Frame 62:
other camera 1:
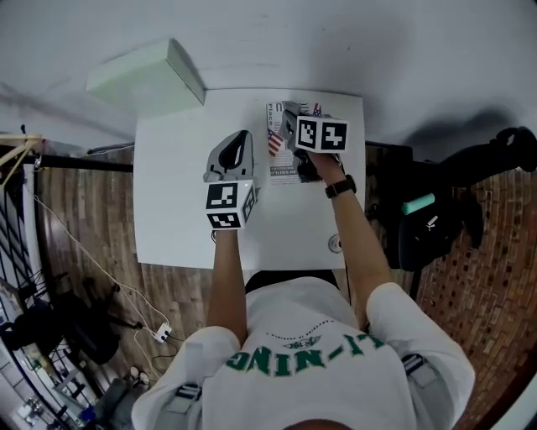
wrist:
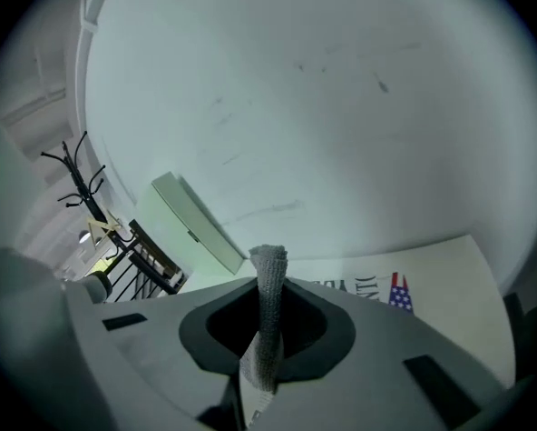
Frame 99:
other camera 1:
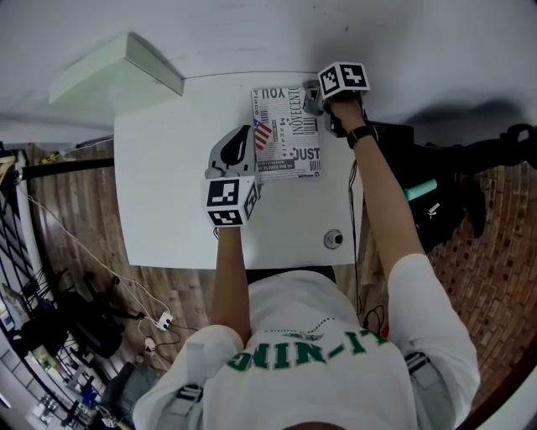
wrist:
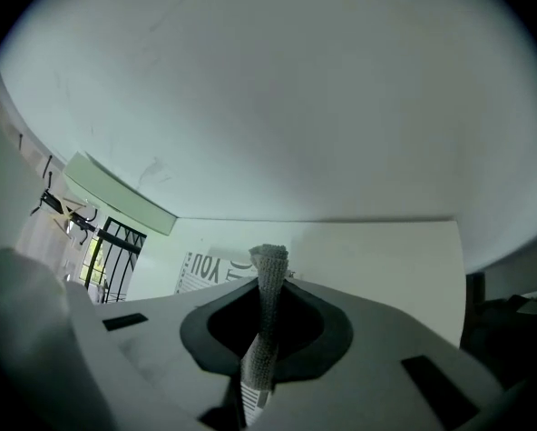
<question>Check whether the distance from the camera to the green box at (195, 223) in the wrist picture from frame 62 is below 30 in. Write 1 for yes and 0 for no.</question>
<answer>1</answer>
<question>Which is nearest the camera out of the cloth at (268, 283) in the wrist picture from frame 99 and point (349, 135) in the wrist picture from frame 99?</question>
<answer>point (349, 135) in the wrist picture from frame 99</answer>
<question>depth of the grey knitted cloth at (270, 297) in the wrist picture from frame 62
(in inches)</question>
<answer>roughly 3.4 in</answer>
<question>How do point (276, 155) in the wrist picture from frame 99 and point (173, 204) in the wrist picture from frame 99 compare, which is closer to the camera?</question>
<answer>point (276, 155) in the wrist picture from frame 99</answer>
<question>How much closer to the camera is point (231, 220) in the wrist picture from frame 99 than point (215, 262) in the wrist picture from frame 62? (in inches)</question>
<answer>4.9 in</answer>
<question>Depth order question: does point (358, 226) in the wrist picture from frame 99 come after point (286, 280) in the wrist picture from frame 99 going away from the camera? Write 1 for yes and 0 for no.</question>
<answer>1</answer>
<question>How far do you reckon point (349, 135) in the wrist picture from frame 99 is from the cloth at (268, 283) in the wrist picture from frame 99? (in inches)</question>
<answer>roughly 4.2 in</answer>
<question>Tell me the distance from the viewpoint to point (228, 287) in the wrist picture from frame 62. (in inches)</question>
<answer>roughly 3.4 in</answer>
